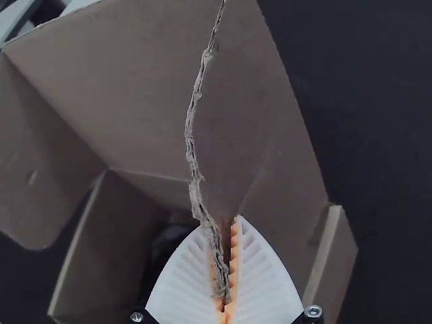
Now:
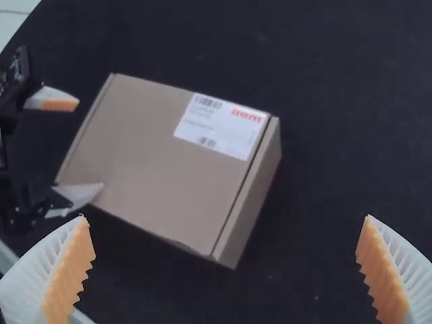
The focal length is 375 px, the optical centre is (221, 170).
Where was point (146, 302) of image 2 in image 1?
out of view
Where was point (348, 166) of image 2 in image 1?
out of view
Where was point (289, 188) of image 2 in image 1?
[373, 290]
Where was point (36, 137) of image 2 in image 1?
[55, 249]
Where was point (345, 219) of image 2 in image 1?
out of view
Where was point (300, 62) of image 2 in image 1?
[363, 102]
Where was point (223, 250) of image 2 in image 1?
out of view
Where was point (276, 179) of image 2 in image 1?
[355, 281]
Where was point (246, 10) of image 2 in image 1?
[280, 49]
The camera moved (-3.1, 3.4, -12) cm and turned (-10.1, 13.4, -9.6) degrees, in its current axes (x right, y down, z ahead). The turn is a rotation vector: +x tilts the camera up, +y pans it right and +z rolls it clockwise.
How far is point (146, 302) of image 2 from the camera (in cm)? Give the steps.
In image 1: out of view, so can't triangulate
Depth by eye ≈ 35.6 cm
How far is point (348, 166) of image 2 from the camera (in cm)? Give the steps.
In image 1: out of view, so can't triangulate
Depth by eye ≈ 37.0 cm
